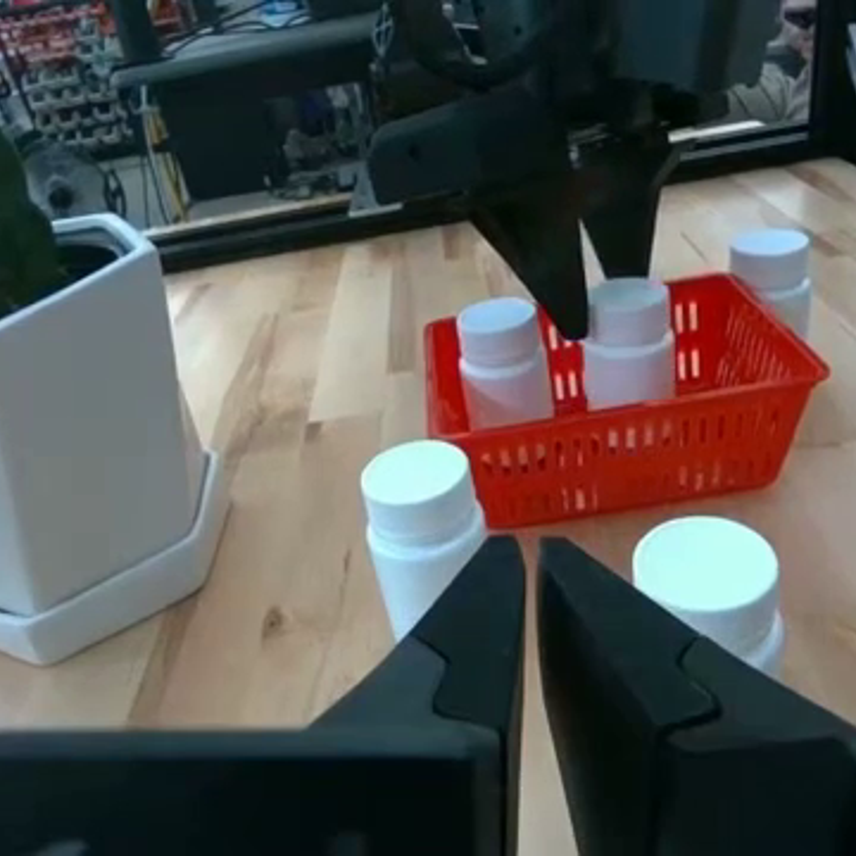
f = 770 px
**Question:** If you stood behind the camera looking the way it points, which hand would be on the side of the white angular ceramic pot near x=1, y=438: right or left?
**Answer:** left

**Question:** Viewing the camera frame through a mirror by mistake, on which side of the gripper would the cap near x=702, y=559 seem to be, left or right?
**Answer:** left

